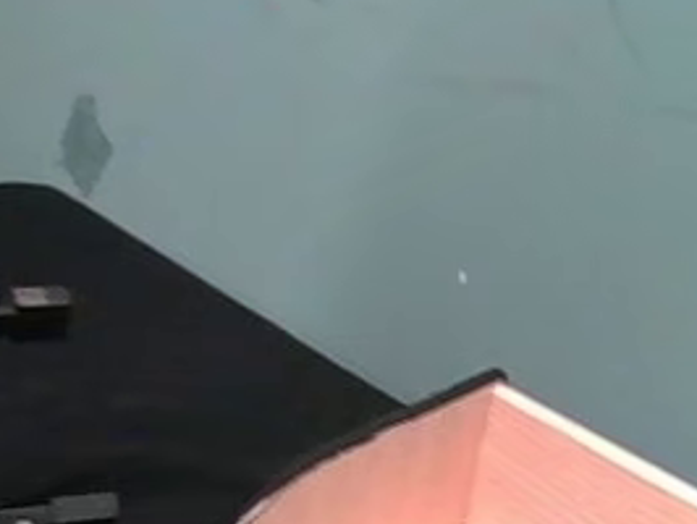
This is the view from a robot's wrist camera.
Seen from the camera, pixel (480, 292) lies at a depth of 49.3 cm.
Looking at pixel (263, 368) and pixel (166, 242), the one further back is pixel (166, 242).
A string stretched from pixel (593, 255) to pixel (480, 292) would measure 6.4 cm.
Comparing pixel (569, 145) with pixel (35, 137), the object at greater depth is pixel (35, 137).
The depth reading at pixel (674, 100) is 40.5 cm.
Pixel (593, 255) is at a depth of 44.4 cm.
